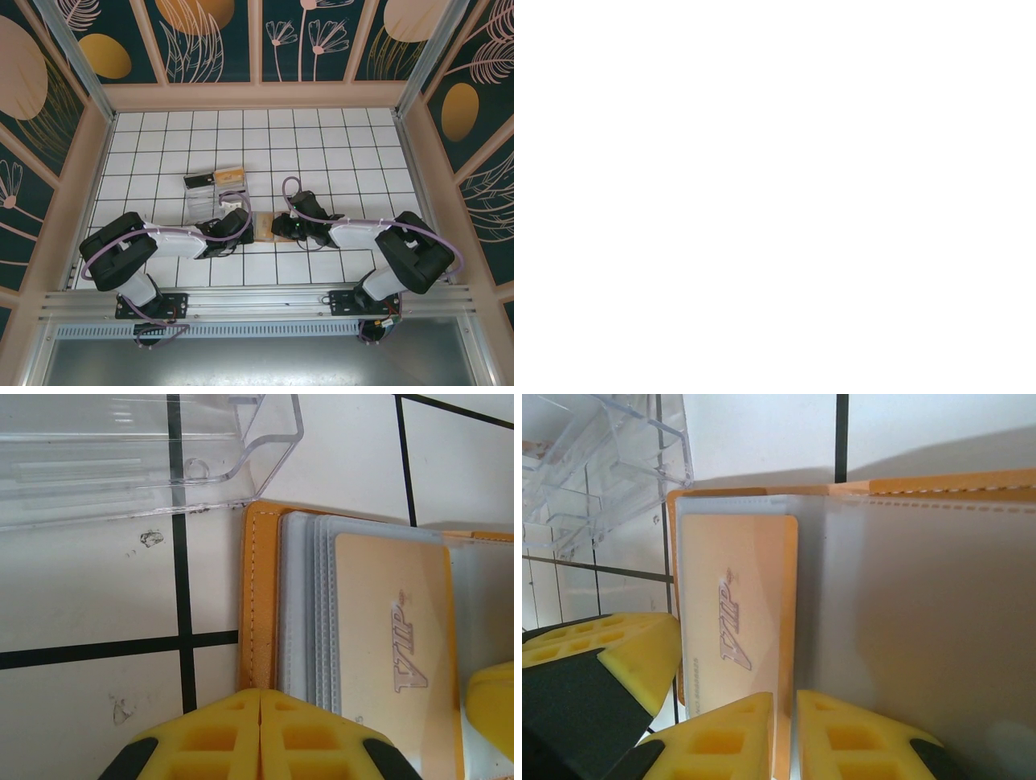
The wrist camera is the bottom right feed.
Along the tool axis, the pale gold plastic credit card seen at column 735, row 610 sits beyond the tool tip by 0.023 metres.
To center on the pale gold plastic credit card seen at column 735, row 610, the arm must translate left.
